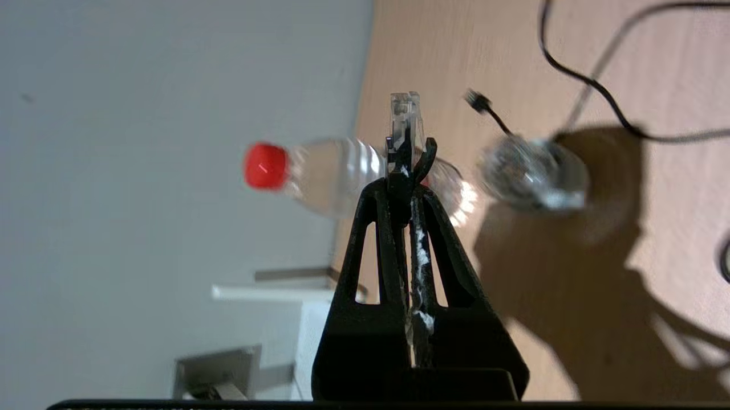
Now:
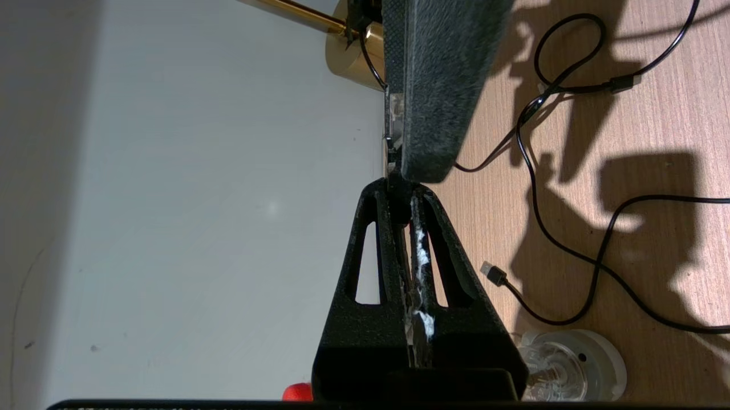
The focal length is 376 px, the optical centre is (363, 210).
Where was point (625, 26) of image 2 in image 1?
out of view
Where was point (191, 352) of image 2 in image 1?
[131, 111]
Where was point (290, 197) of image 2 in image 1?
out of view
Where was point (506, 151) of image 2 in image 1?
out of view
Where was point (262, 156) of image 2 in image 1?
out of view
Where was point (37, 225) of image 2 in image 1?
out of view
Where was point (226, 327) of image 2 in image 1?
[173, 94]
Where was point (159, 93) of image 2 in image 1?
out of view
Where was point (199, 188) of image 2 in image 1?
out of view
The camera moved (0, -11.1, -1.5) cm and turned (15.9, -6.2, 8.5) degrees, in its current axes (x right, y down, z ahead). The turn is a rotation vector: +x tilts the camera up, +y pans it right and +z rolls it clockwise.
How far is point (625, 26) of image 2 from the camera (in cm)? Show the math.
Same point in image 1: out of view, so can't triangulate
Estimated depth ≈ 31.7 cm
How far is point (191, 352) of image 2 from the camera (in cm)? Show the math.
Same point in image 1: (131, 111)
Lens distortion: small
Without the rotation = (131, 111) rotated by (-15.9, 6.2, -8.5) degrees = (184, 249)
Disparity in y = 249 - 352 = -103 px
Pixels from centre = 249 - 210 = 39 px
Depth = (focal length * move down - pixels from centre * move ahead) / disparity = (376 * (-11.1) - 39 * (-1.5)) / (-103) = (-4173.6 - (-58.5)) / (-103) = -4115.1 / (-103) = 40.0 cm
